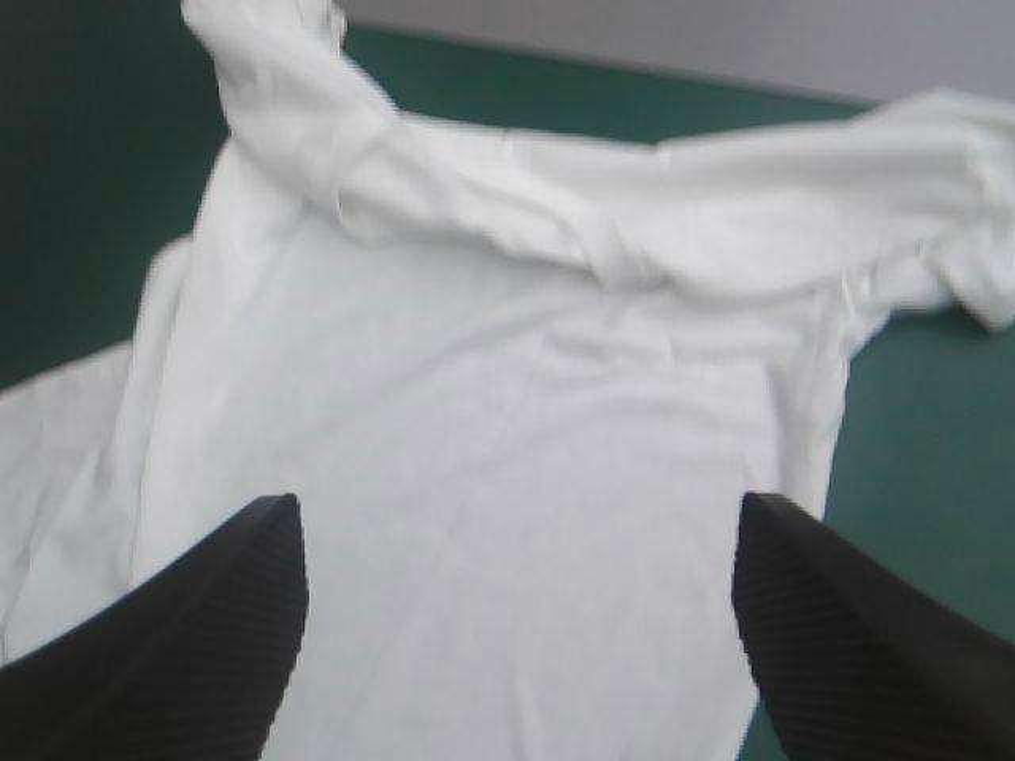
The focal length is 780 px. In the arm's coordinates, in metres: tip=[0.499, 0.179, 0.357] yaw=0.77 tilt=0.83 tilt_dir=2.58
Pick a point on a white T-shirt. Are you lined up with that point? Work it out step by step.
White T-shirt: at (519, 357)
Going straight down, the gripper lands at: (654, 660)
Error right in the image ≈ -0.062 m
Error up in the image ≈ 0.152 m
Image right, in the arm's axes = (cos(yaw), sin(yaw)) = (cos(0.77), sin(0.77)) = (0.718, 0.696)
Image up, in the arm's axes = (-sin(yaw), cos(yaw)) = (-0.696, 0.718)
Move = error right * image right + error up * image up = -0.062 * (0.718, 0.696) + 0.152 * (-0.696, 0.718) = (-0.150, 0.066) m
Target = tip + move = (0.499, 0.179) + (-0.150, 0.066) = (0.349, 0.245) m
Length of the move = sqrt((-0.150)^2 + 0.066^2) = 0.164 m
Lined up (within 0.02 m)? 0.164 >= 0.02, so no
